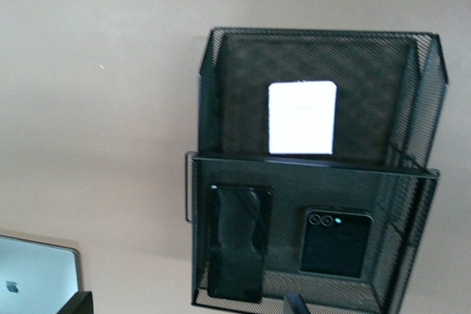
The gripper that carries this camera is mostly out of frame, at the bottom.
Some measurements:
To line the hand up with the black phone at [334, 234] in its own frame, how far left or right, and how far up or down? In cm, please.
Right by 15.3cm, down by 2.4cm
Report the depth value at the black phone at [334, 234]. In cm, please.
37.4cm
